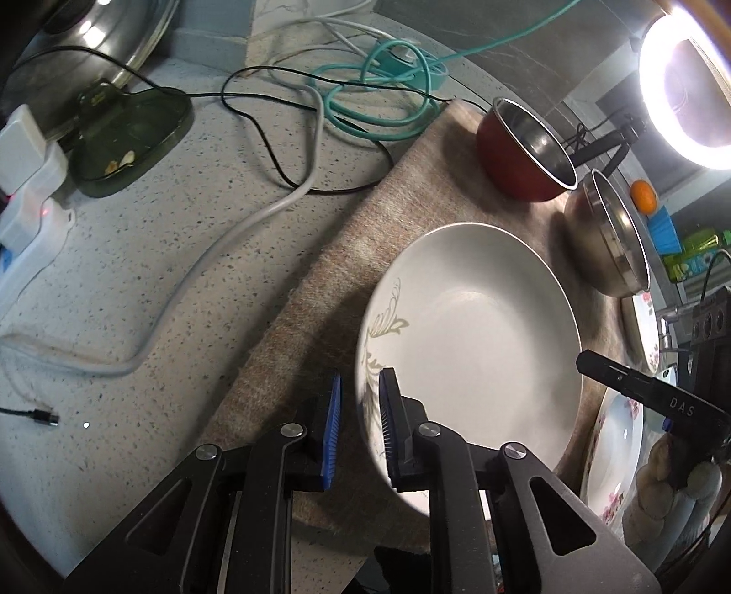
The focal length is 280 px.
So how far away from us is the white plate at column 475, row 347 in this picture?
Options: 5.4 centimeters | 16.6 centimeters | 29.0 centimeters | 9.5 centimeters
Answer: 16.6 centimeters
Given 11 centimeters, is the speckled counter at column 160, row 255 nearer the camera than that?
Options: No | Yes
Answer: No
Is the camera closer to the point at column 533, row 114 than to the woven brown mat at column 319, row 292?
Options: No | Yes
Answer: No
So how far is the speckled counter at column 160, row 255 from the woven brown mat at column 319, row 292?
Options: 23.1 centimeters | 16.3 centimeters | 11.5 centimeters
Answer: 11.5 centimeters
